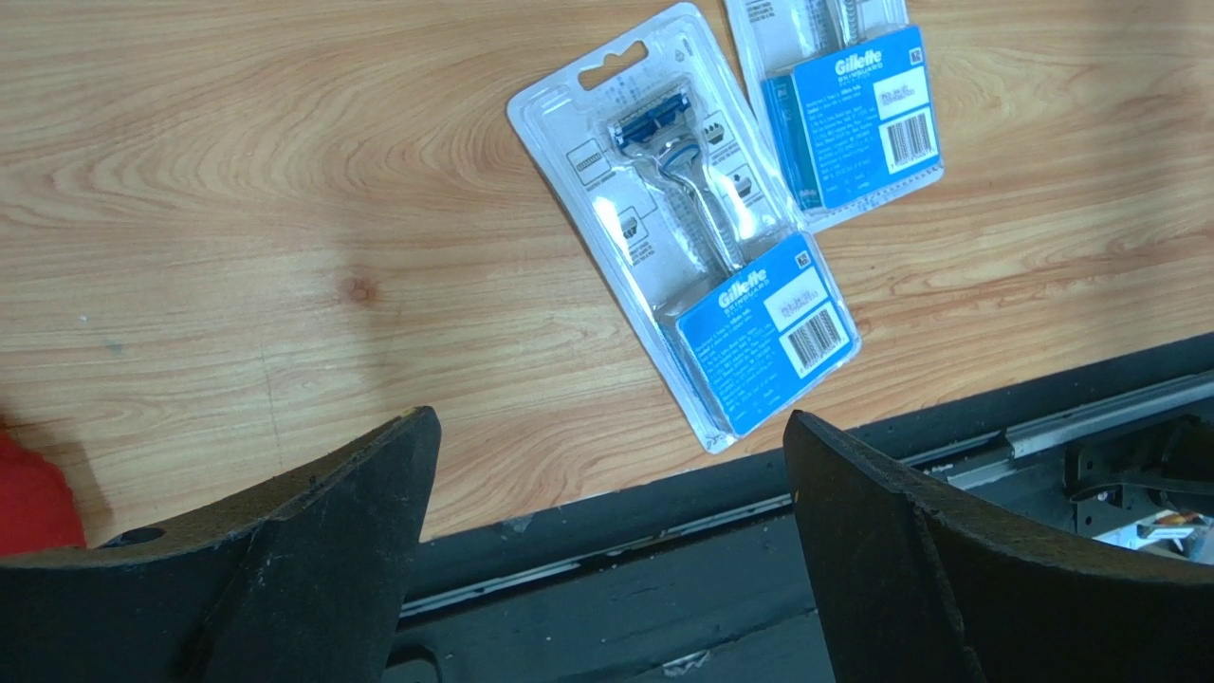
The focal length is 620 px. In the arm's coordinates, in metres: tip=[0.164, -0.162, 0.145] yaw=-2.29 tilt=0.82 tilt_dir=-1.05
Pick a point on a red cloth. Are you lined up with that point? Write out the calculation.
Red cloth: at (40, 520)
Where the gripper would land if lowered vertically: (515, 357)
Offset right in the picture ~ -0.168 m
Offset up in the picture ~ -0.048 m
Picture right, in the arm's axes = (cos(yaw), sin(yaw)) = (cos(-2.29), sin(-2.29)) = (-0.659, -0.752)
Picture up, in the arm's axes = (-sin(yaw), cos(yaw)) = (0.752, -0.659)
Move = offset right * picture right + offset up * picture up = -0.168 * (-0.659, -0.752) + (-0.048) * (0.752, -0.659) = (0.075, 0.158) m
Goal = tip + move = (0.164, -0.162) + (0.075, 0.158) = (0.239, -0.004) m
Length of the move = sqrt(0.075**2 + 0.158**2) = 0.175 m
Lined up (within 0.02 m)? 0.175 >= 0.02, so no
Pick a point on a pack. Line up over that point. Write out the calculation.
Pack: at (651, 153)
Where the gripper would land if lowered vertically: (515, 357)
Offset right in the picture ~ 0.057 m
Offset up in the picture ~ 0.091 m
Picture right, in the arm's axes = (cos(yaw), sin(yaw)) = (cos(-2.29), sin(-2.29)) = (-0.659, -0.752)
Picture up, in the arm's axes = (-sin(yaw), cos(yaw)) = (0.752, -0.659)
Move = offset right * picture right + offset up * picture up = 0.057 * (-0.659, -0.752) + 0.091 * (0.752, -0.659) = (0.031, -0.103) m
Goal = tip + move = (0.164, -0.162) + (0.031, -0.103) = (0.195, -0.265) m
Length of the move = sqrt(0.031**2 + (-0.103)**2) = 0.108 m
Lined up before the move (within 0.02 m)? 0.108 >= 0.02, so no
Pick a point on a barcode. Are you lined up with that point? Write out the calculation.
Barcode: at (908, 143)
Where the gripper would land if lowered vertically: (515, 357)
Offset right in the picture ~ 0.195 m
Offset up in the picture ~ 0.105 m
Picture right, in the arm's axes = (cos(yaw), sin(yaw)) = (cos(-2.29), sin(-2.29)) = (-0.659, -0.752)
Picture up, in the arm's axes = (-sin(yaw), cos(yaw)) = (0.752, -0.659)
Move = offset right * picture right + offset up * picture up = 0.195 * (-0.659, -0.752) + 0.105 * (0.752, -0.659) = (-0.050, -0.216) m
Goal = tip + move = (0.164, -0.162) + (-0.050, -0.216) = (0.114, -0.378) m
Length of the move = sqrt((-0.050)**2 + (-0.216)**2) = 0.222 m
Lined up (within 0.02 m)? 0.222 >= 0.02, so no
